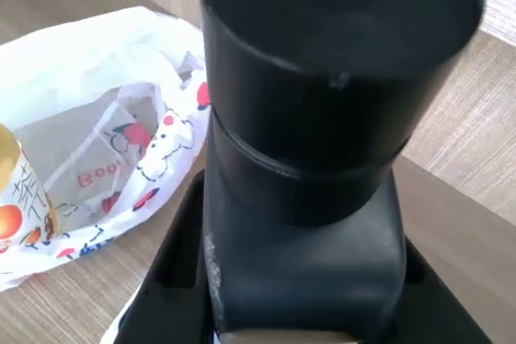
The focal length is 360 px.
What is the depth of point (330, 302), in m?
0.070
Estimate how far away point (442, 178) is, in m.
0.467
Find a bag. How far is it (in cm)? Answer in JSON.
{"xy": [93, 86], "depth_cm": 39.1}
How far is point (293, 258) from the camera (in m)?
0.070
